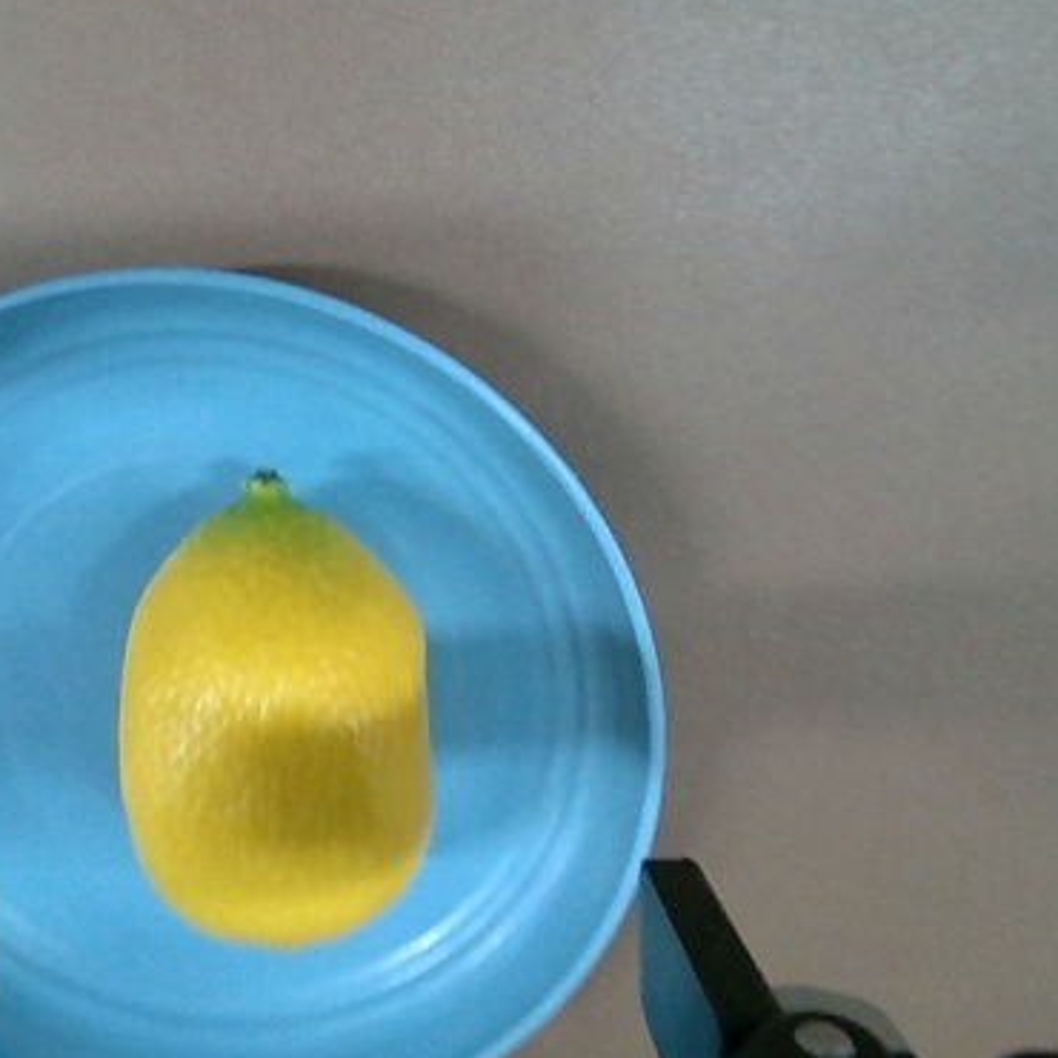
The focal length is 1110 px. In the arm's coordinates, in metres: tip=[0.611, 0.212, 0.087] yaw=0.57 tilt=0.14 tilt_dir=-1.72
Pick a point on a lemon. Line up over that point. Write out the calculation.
Lemon: pixel (278, 762)
Spot straight below the gripper: (342, 777)
Gap right in the image ≈ -0.011 m
Gap up in the image ≈ 0.003 m
Image right, in the arm's axes = (cos(yaw), sin(yaw)) = (cos(0.57), sin(0.57)) = (0.842, 0.540)
Image up, in the arm's axes = (-sin(yaw), cos(yaw)) = (-0.540, 0.842)
Move = gap right * image right + gap up * image up = -0.011 * (0.842, 0.540) + 0.003 * (-0.540, 0.842) = (-0.011, -0.003) m
Goal = tip + move = (0.611, 0.212) + (-0.011, -0.003) = (0.600, 0.209) m
Length of the move = sqrt((-0.011)^2 + (-0.003)^2) = 0.011 m
Already lined up (within 0.02 m)? 0.011 < 0.02, so yes
